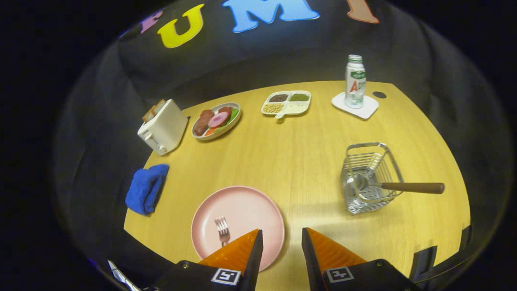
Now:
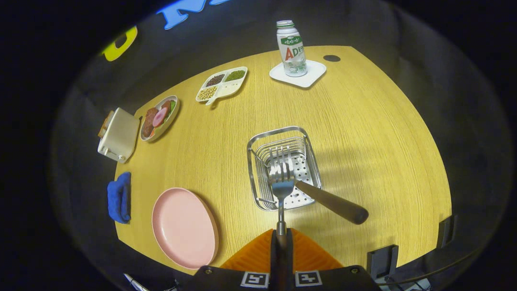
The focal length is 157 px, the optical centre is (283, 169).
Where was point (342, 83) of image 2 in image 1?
[391, 118]
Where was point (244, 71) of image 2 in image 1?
[307, 96]
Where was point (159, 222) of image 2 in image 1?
[202, 219]
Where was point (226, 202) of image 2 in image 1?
[295, 207]
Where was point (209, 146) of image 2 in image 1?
[278, 155]
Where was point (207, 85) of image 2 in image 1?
[270, 100]
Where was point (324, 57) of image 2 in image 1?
[373, 93]
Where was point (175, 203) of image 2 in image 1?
[234, 201]
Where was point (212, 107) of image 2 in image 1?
[278, 121]
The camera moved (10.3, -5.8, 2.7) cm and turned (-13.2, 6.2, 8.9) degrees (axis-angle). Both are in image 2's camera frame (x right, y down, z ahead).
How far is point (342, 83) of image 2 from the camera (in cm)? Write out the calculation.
Same point in image 1: (391, 118)
Lens distortion: too large to triangulate
Depth by eye ≈ 31.6 cm
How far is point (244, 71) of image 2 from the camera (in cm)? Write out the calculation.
Same point in image 1: (307, 96)
Lens distortion: too large to triangulate
Depth by eye ≈ 38.6 cm
